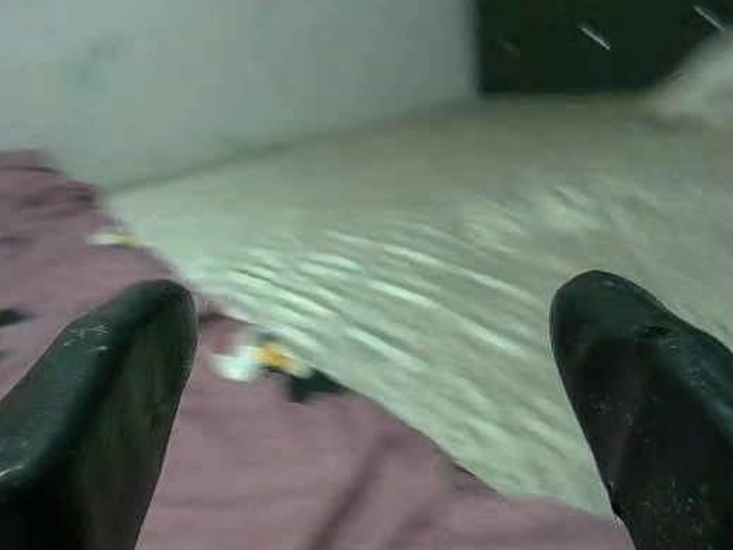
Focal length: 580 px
Seen from the camera, the point at [238, 475] lies at a depth of 0.308 m.
In this image, the depth of the point at [616, 279] is roughly 0.096 m.
The camera sees the point at [365, 387] at a depth of 0.421 m.
The point at [298, 257] is at a depth of 0.692 m.
The actual distance between the point at [238, 475] and the point at [298, 257] is close to 0.405 m.
Along the camera's viewing axis, the point at [372, 486] is 0.279 m out.
Looking through the camera, the point at [492, 260] is about 0.605 m away.
